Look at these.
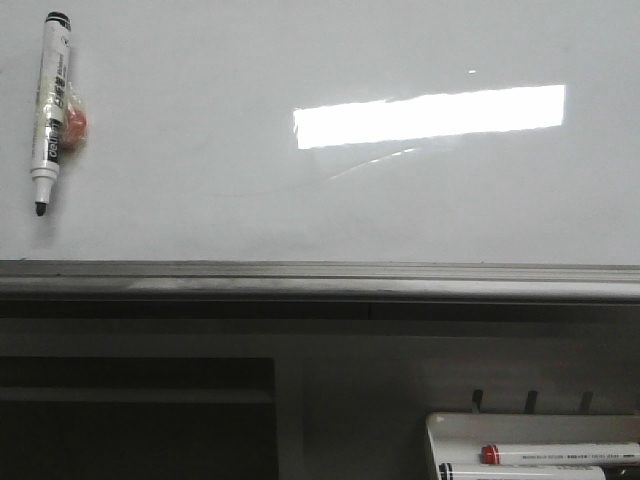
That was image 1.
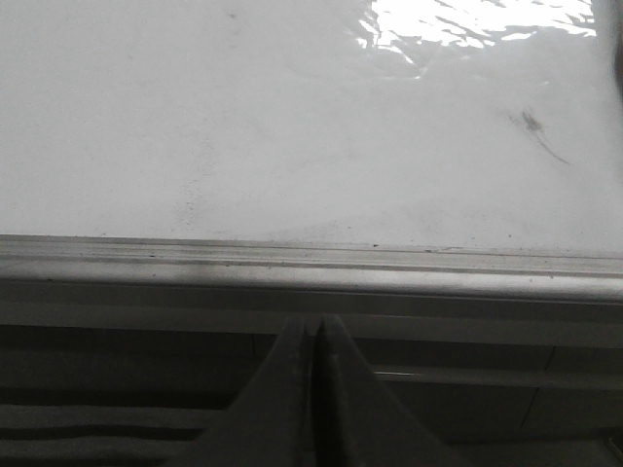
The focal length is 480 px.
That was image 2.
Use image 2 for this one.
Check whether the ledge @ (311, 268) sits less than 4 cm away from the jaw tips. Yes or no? no
